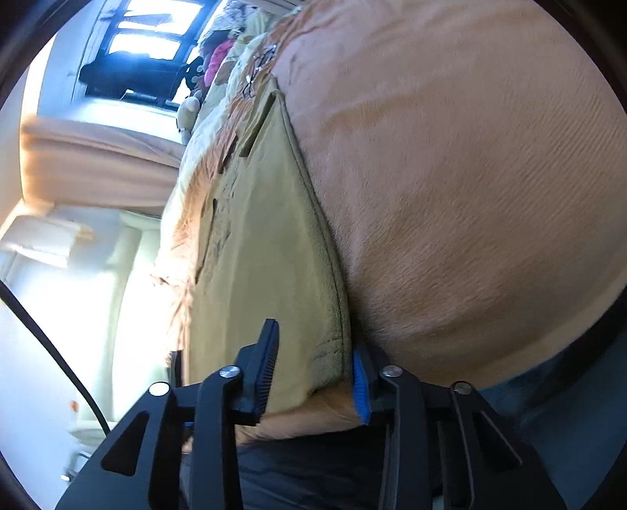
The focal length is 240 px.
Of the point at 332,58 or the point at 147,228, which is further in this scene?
the point at 147,228

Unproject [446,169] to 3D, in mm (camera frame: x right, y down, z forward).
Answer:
(62, -42, 94)

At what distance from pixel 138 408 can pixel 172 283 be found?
1.23 metres

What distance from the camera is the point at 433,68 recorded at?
0.10 m

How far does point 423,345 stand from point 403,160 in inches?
3.65

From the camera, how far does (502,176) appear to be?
7.1 centimetres

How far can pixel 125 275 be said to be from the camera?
130.0 cm

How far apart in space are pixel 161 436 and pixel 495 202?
0.14m

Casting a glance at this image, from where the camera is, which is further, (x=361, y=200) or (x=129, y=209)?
(x=129, y=209)

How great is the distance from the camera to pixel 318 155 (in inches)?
7.64

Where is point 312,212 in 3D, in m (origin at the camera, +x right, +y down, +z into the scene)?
(0.002, -0.035, 0.173)

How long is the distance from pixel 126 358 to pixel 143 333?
181 millimetres

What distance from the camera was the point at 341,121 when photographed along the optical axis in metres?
0.17

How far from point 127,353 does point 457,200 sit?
1433mm

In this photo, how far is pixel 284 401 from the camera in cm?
15.6

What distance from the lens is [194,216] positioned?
44.27 inches

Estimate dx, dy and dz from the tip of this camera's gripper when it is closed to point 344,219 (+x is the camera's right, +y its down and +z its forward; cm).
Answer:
(2.0, -6.2, 1.9)

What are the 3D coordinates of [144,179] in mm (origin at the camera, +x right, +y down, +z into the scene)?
(-1195, -600, 1418)

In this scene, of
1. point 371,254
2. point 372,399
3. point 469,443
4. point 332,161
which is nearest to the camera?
point 469,443

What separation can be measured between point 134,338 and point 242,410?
1396mm

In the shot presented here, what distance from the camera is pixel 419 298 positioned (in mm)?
97

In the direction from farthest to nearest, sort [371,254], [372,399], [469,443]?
[371,254] → [372,399] → [469,443]

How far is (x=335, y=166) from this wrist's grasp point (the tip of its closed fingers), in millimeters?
113

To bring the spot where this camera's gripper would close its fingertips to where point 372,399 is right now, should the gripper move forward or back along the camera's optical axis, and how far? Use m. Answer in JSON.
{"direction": "back", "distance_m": 0.059}

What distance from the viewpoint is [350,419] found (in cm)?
12.9

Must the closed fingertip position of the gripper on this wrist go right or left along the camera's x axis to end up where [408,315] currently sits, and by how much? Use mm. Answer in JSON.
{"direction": "right", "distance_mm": 42}

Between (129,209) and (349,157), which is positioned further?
(129,209)
